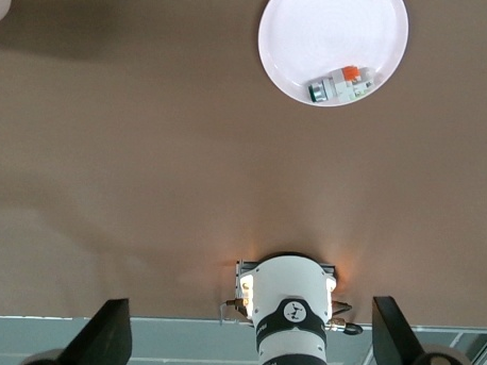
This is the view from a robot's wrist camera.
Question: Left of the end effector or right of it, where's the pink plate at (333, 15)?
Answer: right

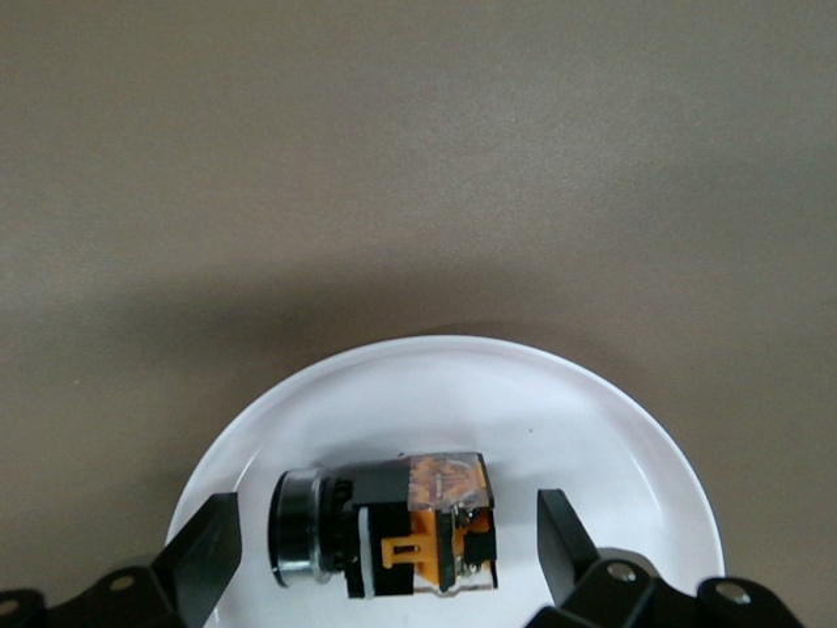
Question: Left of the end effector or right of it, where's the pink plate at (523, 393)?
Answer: right

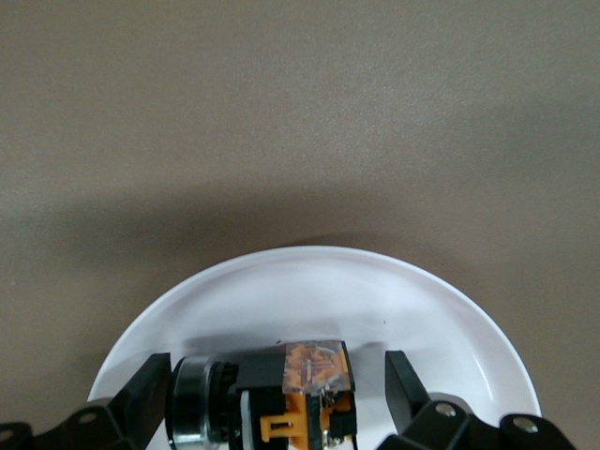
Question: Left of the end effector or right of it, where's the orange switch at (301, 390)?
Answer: right

